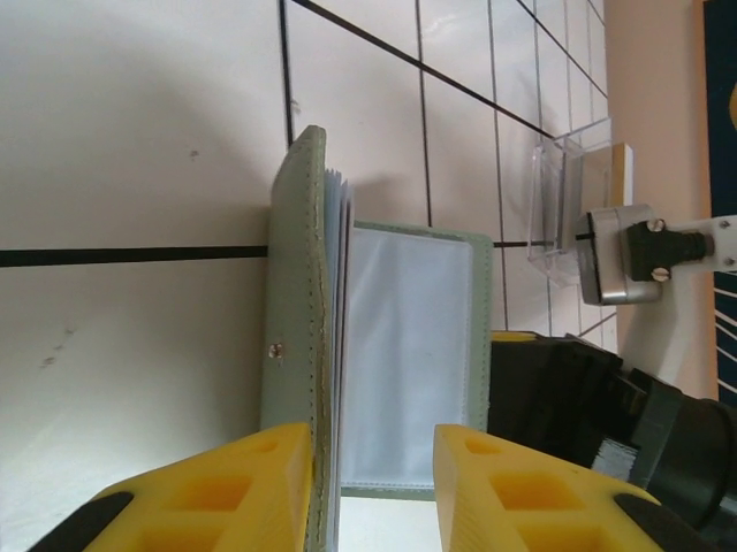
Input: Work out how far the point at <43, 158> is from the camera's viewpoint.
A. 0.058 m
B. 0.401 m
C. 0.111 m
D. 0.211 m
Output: C.
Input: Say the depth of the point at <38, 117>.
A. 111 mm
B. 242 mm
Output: A.
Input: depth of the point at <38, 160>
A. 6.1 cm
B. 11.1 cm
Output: B.
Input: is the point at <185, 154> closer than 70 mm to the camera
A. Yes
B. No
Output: B.
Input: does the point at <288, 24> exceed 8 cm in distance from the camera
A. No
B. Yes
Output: B.
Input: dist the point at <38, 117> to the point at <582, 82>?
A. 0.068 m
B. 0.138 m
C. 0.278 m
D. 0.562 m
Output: D.
